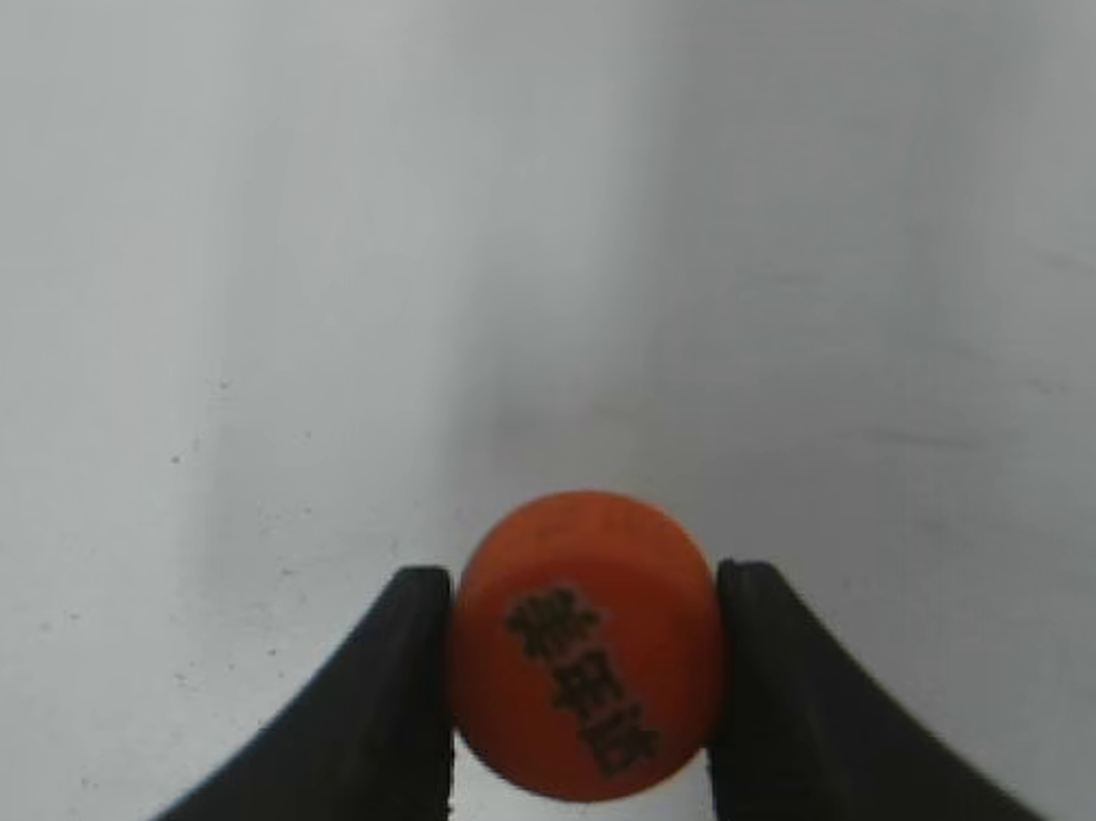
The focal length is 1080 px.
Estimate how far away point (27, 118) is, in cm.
15.1
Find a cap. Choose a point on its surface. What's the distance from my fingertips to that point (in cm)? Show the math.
Where the fingertips would meet: pixel (588, 653), depth: about 12.1 cm
Cap: pixel (587, 643), depth: about 10.9 cm
Ahead = object depth - fingertip depth = 10.9 - 12.1 = -1.2 cm
Right of the fingertips: about 0.0 cm
Down from the fingertips: about -0.3 cm
Straight-line distance = sqrt(ahead^2 + right^2 + down^2) = sqrt((-1.2)^2 + 0.0^2 + (-0.3)^2) = 1.2 cm
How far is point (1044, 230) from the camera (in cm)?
14.6
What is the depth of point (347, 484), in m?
0.152
